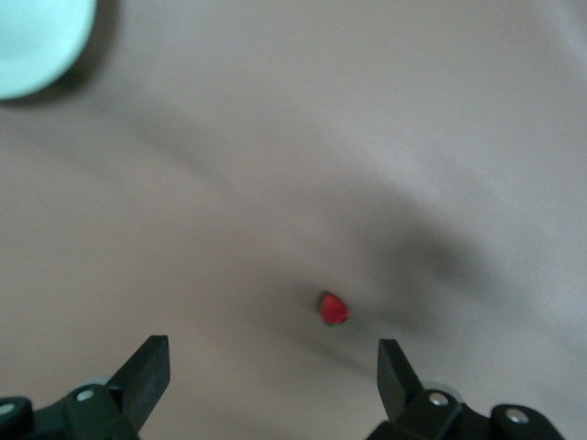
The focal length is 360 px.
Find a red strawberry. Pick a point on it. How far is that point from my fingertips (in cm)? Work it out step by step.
Where the fingertips would meet: at (274, 358), depth ≈ 16.4 cm
Red strawberry: at (333, 309), depth ≈ 39.3 cm
Forward = object depth − fingertip depth = 39.3 − 16.4 = 22.9 cm
Right of the fingertips ≈ 5.1 cm
Down from the fingertips ≈ 3.2 cm
Total distance = √(forward² + right² + down²) = √(22.9² + 5.1² + 3.2²) = 23.7 cm
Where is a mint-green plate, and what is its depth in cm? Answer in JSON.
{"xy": [43, 32], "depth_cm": 28.9}
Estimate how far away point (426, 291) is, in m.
0.419
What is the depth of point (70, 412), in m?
0.097
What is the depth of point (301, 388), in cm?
44.6
